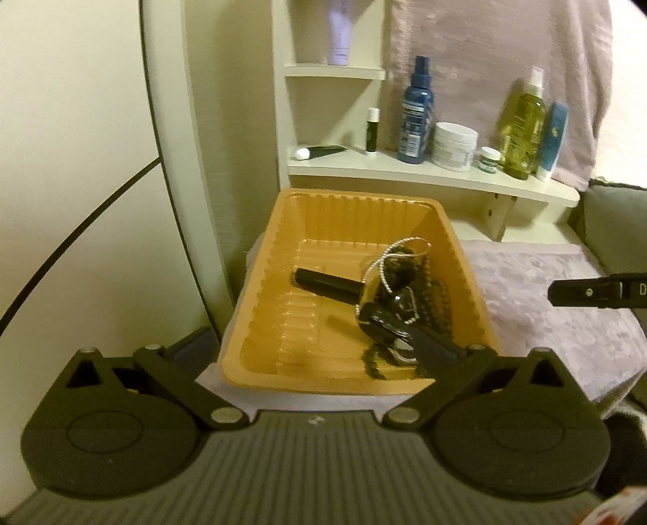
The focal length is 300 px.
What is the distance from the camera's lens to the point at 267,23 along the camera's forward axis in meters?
0.329

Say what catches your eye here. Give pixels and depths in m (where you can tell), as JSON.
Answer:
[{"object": "black tube", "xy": [323, 282], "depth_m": 0.320}, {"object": "orange plastic tray", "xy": [356, 198], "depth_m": 0.373}, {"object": "grey cushion", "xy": [618, 226]}, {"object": "lilac cloth", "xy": [542, 288], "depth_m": 0.332}, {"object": "dark bead necklace", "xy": [439, 299]}, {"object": "silver chain", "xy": [374, 268]}]

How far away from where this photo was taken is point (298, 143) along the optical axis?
0.444 metres

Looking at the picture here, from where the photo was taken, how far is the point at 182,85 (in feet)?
1.163

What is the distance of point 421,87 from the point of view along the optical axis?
33.2 centimetres

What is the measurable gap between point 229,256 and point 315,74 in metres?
0.407

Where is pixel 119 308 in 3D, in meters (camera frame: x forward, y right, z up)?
(0.345, -0.271, -0.069)

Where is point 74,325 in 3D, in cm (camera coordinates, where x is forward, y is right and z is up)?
(25.4, -27.8, -7.8)

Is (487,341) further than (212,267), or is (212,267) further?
(212,267)

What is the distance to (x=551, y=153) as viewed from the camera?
35.6cm

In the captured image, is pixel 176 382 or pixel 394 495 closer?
pixel 394 495

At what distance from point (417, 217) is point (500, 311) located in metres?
0.162

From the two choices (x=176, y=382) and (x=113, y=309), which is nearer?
(x=176, y=382)

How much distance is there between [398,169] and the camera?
0.374 meters

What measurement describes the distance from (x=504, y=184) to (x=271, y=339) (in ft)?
1.206

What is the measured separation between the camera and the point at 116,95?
0.285m

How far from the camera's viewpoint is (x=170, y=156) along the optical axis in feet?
1.391

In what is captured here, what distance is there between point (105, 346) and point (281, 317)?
244mm
